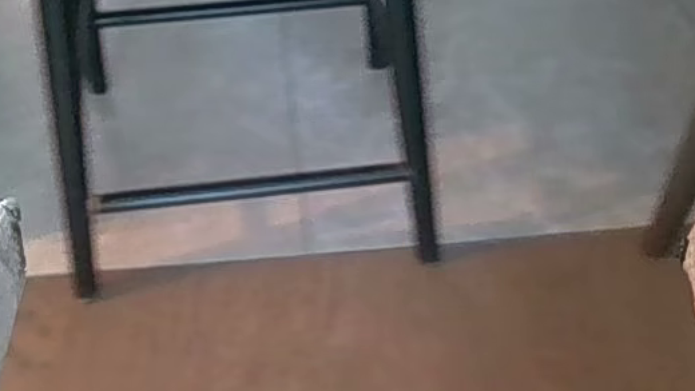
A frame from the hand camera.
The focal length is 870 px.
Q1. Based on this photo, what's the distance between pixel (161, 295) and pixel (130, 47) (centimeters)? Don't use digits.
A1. fifty centimetres

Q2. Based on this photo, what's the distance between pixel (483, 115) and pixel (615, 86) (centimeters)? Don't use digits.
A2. nineteen centimetres

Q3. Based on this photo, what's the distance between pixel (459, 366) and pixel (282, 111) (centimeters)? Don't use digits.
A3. forty-seven centimetres

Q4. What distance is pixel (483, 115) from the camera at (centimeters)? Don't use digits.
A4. one hundred twenty-one centimetres

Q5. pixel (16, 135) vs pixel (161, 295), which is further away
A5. pixel (16, 135)

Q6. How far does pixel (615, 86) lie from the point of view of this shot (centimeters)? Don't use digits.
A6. one hundred twenty-five centimetres

